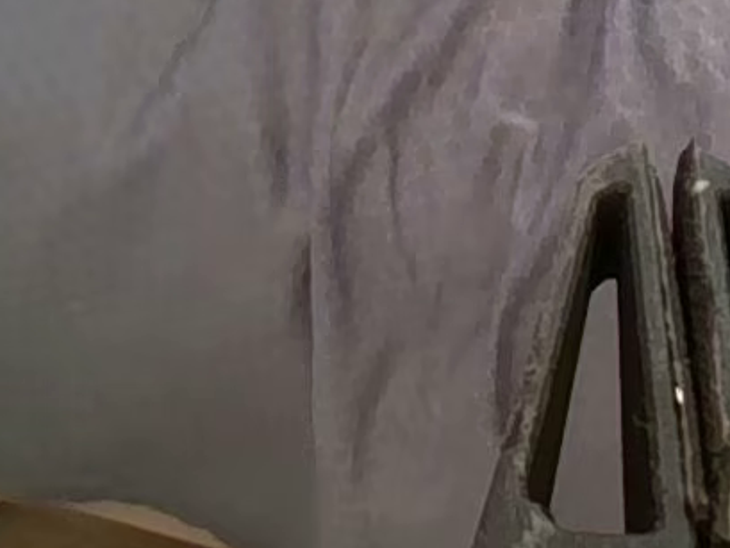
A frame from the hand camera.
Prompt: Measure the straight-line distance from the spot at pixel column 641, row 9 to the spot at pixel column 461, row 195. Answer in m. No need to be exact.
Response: 0.08 meters

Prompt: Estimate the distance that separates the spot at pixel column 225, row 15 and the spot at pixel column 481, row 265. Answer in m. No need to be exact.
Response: 0.11 meters

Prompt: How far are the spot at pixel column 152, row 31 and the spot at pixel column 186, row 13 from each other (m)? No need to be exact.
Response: 0.01 meters

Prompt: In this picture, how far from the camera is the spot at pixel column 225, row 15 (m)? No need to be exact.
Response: 0.34 meters

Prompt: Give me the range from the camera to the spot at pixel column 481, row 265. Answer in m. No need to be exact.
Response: 0.32 meters

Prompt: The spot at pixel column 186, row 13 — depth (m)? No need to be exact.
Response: 0.35 meters

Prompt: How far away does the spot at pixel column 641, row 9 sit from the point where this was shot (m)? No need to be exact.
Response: 0.32 meters

